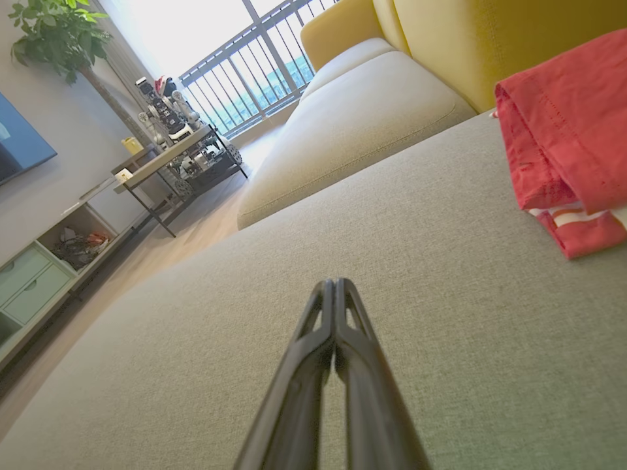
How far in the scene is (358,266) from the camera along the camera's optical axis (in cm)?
27.0

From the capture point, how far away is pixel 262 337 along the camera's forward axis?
0.267 meters

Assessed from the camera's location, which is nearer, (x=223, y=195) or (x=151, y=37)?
(x=223, y=195)

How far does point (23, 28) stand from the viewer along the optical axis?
2.736m

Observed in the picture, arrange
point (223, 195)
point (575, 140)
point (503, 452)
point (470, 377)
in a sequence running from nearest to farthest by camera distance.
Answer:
point (503, 452), point (470, 377), point (575, 140), point (223, 195)

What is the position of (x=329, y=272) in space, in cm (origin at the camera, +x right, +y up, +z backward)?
(1.4, -3.4, -28.5)

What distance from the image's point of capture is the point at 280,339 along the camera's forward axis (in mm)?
254

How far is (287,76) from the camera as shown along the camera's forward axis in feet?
12.646

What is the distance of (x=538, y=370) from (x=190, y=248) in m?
1.956

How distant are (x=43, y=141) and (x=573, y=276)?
3.402 metres

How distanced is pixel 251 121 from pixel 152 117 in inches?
56.60

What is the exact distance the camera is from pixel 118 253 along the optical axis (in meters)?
2.854

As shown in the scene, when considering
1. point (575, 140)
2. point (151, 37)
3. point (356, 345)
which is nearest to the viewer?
point (356, 345)

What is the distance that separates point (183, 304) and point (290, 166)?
17.14 inches

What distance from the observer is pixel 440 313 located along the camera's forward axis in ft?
0.646

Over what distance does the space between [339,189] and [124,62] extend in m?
4.300

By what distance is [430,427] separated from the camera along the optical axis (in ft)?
0.503

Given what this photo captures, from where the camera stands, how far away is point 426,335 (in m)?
0.191

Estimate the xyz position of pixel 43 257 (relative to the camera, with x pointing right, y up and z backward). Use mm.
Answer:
(-1681, -141, -2048)

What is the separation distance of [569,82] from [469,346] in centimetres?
18.0

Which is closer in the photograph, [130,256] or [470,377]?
[470,377]

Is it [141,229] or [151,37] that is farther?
[151,37]

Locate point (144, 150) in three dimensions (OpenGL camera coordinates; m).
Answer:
(-1.511, 0.750, -3.015)
